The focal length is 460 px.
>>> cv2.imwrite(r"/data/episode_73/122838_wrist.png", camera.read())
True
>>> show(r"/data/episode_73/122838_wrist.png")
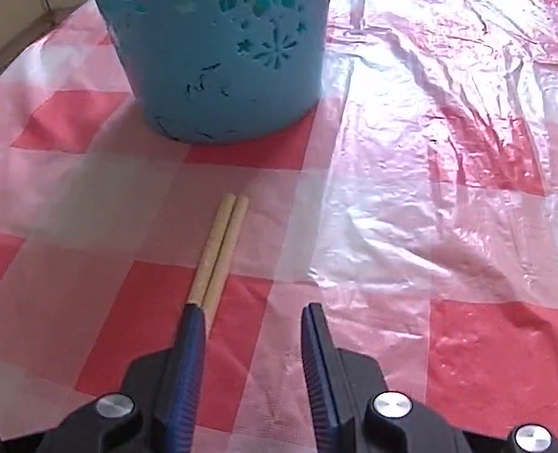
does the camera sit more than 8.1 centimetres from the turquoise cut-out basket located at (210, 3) yes
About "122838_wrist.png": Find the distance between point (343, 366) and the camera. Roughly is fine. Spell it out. nine centimetres
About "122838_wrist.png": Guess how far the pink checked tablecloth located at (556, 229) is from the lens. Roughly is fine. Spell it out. sixteen centimetres
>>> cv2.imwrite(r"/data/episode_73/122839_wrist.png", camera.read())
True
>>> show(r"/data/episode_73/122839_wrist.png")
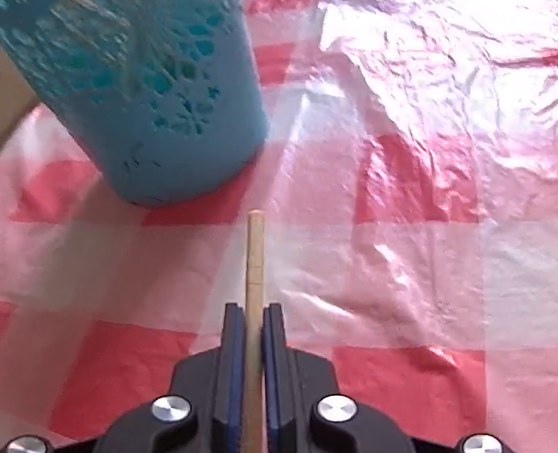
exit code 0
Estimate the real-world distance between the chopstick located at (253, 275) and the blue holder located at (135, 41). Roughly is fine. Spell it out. ten centimetres
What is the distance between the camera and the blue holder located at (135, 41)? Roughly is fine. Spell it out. sixteen centimetres
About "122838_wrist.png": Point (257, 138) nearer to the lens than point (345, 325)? no
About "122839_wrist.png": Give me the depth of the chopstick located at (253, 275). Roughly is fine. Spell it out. fourteen centimetres
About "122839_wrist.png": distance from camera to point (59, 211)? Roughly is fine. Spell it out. twenty-six centimetres
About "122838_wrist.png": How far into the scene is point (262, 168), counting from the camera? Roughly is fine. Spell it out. twenty centimetres
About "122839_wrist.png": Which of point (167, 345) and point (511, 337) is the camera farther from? point (167, 345)
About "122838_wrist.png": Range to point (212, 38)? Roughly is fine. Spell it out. seventeen centimetres
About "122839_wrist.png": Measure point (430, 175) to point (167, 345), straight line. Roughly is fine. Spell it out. thirteen centimetres
